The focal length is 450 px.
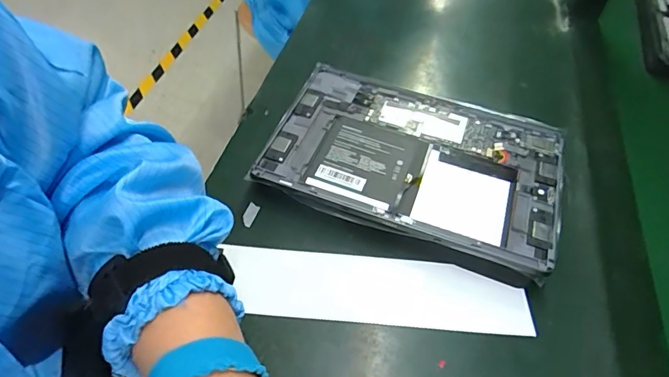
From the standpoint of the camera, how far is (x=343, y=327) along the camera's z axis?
0.332 metres

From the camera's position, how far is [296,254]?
374mm

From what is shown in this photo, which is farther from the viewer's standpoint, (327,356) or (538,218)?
(538,218)

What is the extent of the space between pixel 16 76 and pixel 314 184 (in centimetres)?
21.9

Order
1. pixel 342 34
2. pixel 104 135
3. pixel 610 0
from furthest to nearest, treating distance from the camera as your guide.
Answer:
pixel 610 0
pixel 342 34
pixel 104 135

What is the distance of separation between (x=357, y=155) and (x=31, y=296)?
0.266m

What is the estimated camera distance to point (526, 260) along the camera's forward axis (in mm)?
348

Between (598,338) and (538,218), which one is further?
(538,218)

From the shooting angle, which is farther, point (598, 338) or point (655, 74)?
point (655, 74)

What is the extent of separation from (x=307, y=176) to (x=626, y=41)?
23.91 inches

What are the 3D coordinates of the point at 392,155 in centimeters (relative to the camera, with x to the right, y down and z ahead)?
(5.3, -3.0, 41.3)

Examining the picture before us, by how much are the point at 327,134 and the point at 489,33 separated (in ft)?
1.072

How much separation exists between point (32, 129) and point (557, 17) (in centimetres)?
64.8

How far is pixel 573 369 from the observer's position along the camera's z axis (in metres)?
0.319

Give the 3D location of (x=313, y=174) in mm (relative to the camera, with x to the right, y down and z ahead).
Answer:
(-18, -13, 395)

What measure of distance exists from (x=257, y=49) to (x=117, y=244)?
137.5cm

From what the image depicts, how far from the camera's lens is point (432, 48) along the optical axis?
56.4 cm

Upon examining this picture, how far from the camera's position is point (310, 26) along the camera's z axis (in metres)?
0.604

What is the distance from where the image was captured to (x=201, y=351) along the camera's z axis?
20.5cm

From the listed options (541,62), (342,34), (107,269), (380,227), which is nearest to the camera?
(107,269)

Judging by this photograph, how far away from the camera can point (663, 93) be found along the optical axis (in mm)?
575

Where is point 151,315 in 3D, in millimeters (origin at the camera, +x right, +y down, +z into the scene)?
(-89, 62, 219)

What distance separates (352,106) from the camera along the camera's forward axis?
45.3cm
